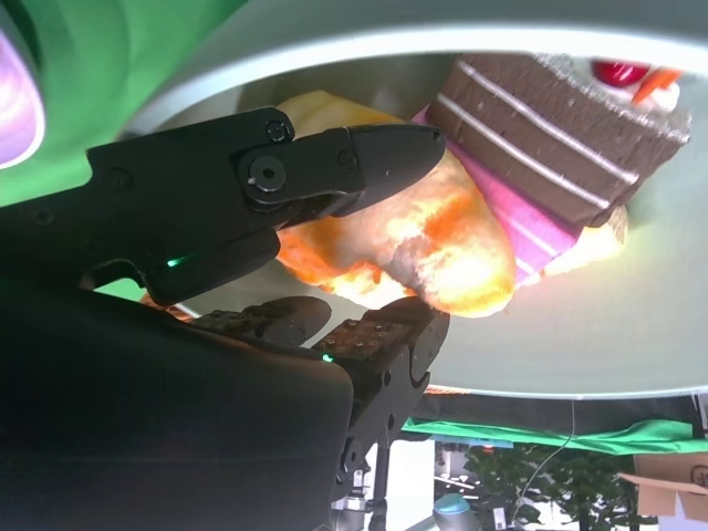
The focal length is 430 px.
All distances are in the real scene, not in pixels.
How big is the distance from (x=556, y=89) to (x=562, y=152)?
0.017 m

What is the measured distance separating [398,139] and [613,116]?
5.9 cm

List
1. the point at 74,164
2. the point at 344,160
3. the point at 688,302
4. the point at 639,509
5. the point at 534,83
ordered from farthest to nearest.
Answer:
1. the point at 639,509
2. the point at 74,164
3. the point at 688,302
4. the point at 534,83
5. the point at 344,160

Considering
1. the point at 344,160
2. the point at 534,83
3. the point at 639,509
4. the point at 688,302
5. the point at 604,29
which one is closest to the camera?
the point at 604,29

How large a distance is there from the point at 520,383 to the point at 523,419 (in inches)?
32.34

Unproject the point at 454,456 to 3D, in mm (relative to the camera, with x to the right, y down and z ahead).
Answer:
(1014, 2066, 4587)

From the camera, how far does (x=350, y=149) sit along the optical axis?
89 mm

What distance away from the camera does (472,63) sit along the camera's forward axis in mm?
115

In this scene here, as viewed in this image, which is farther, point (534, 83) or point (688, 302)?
point (688, 302)

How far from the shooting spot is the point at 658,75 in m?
0.103

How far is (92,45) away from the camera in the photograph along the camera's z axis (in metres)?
0.162

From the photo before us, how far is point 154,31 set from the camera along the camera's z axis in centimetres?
15.6

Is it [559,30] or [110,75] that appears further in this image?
[110,75]

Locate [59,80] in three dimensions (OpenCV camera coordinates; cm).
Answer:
(-12.7, -7.8, 17.9)

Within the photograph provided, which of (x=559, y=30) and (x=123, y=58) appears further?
(x=123, y=58)

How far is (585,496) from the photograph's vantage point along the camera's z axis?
150.34 inches

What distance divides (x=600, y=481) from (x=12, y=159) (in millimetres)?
4642

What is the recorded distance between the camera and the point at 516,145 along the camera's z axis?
0.403 feet

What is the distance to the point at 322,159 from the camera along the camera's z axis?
0.281 feet

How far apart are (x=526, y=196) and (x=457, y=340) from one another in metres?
0.101

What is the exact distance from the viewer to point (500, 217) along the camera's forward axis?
0.135 meters

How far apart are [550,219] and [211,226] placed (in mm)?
101

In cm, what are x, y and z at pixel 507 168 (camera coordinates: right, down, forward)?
(4.4, -2.9, 12.8)
